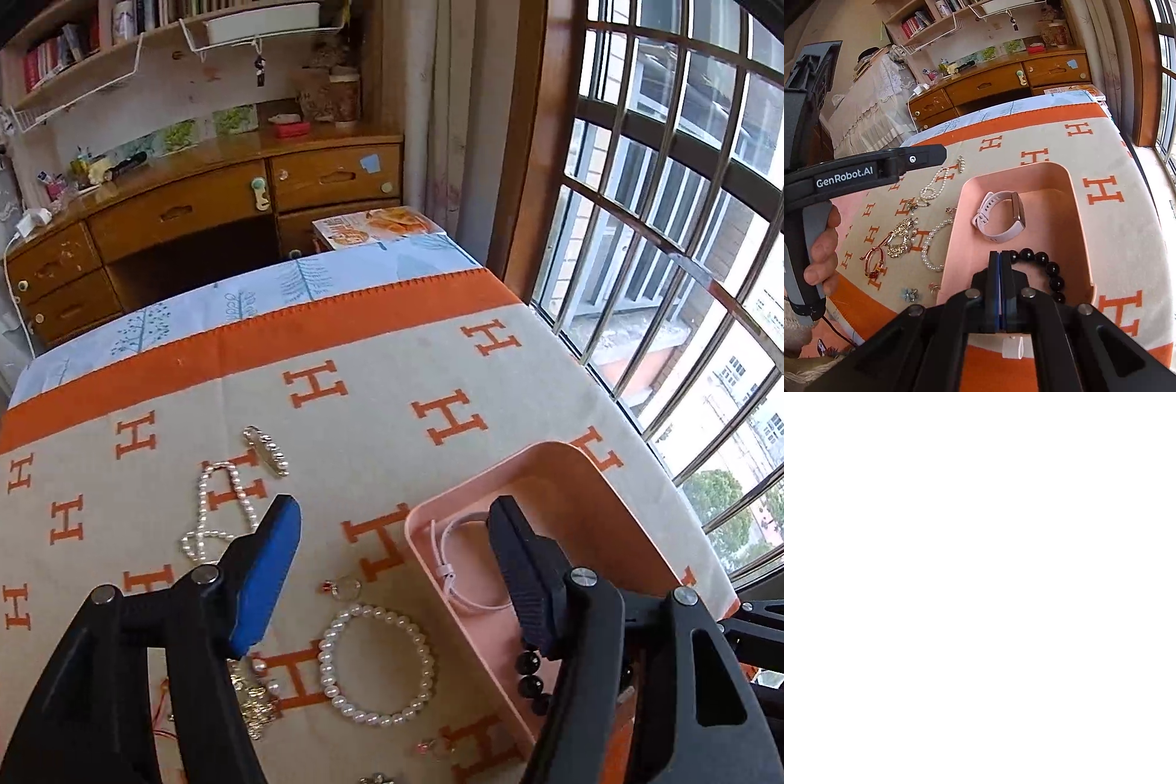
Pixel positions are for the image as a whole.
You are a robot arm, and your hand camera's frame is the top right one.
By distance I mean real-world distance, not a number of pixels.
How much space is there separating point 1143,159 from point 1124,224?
70.5 cm

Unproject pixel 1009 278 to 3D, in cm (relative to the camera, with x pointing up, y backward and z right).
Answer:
(-4.2, -8.5, 1.5)

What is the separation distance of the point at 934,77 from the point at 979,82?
0.64 m

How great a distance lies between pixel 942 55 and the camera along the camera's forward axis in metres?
1.23

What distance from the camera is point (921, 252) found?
10.11 inches

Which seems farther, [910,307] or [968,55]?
[968,55]

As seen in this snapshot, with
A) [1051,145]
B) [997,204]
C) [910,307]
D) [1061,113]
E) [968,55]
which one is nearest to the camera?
[910,307]

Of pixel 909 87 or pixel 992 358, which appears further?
pixel 909 87

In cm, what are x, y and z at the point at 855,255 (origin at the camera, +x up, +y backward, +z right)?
(-12.9, -33.8, -29.0)

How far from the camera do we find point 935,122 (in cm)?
122.1

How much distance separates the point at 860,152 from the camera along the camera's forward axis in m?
1.54

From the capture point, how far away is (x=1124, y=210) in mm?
162

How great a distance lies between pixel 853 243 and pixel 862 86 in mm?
1572

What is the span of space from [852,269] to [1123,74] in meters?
1.22

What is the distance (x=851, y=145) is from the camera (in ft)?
5.01

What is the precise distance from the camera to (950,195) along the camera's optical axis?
310mm

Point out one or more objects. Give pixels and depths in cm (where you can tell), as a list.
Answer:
- red-and-gold bangle [874, 260]
- tray [1069, 188]
- black bead bracelet [1047, 267]
- pale pink wristwatch [1001, 216]: 23.1 cm

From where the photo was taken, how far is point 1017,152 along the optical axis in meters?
0.31
